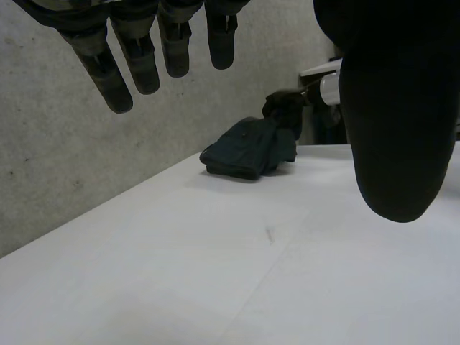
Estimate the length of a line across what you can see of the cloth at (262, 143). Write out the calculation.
Physical size ≈ 23.0 cm
Opposite edges: (226, 175), (301, 111)
Size in pixels = √((301 - 226)² + (175 - 111)²) = 99 px
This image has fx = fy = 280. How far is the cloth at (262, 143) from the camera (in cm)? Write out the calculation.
Distance = focal length × physical size / size in pixels = 280 × 23.0 / 99 = 65.1 cm
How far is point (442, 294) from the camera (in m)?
0.26
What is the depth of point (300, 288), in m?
0.31
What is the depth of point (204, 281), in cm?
35.7
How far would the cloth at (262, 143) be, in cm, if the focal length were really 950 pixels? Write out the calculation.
Distance = focal length × physical size / size in pixels = 950 × 23.0 / 99 = 220.7 cm
